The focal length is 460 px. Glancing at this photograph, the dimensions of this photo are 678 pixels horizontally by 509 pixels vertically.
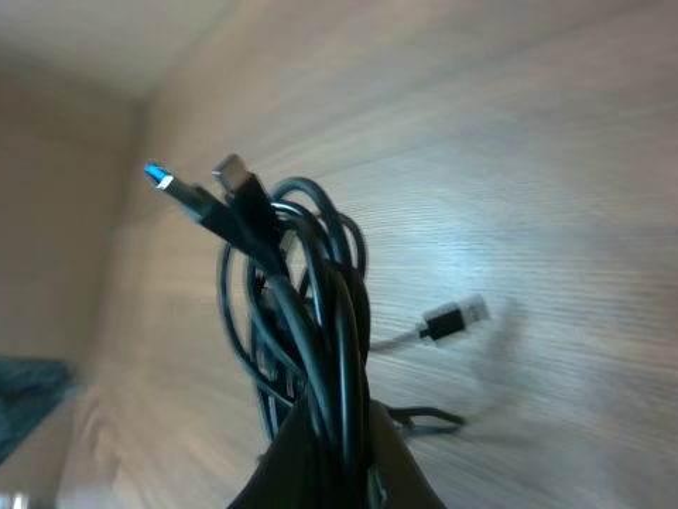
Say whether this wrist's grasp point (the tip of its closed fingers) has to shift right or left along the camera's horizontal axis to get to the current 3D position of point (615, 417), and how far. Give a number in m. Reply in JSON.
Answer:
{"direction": "right", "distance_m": 0.106}

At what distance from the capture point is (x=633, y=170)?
187mm

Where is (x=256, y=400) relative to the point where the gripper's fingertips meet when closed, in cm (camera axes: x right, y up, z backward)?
(-6.8, -8.4, -27.9)

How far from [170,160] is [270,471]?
696 mm

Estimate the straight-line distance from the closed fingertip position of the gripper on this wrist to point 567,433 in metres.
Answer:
0.137

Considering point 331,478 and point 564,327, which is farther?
point 564,327

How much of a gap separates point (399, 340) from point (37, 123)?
2.855 feet

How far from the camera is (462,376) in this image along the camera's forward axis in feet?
0.755

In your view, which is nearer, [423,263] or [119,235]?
[423,263]

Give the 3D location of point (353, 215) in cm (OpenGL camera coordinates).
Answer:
(1.1, 2.7, -32.3)

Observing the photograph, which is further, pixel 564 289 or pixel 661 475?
pixel 564 289

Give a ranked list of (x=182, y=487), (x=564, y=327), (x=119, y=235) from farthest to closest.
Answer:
1. (x=119, y=235)
2. (x=182, y=487)
3. (x=564, y=327)

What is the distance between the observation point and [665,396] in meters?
0.163

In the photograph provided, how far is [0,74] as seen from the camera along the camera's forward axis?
0.807 metres

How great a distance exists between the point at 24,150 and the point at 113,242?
221mm

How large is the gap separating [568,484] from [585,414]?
0.095ft

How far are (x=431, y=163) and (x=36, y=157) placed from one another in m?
0.840

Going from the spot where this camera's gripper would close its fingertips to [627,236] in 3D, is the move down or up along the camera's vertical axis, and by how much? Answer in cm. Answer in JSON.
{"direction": "up", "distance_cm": 4.2}

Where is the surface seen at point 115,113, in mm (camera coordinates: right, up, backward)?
(-448, 282, -915)

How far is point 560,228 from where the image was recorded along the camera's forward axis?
0.675 ft

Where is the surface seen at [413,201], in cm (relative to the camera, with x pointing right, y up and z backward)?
(4.6, 3.3, -28.1)

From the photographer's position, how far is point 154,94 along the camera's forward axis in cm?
85.5

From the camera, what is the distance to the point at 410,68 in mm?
307

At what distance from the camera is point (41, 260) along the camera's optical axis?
2.748 feet

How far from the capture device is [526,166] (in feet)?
0.739

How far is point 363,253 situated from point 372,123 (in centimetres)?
9.7

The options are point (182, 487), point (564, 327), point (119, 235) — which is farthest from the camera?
point (119, 235)
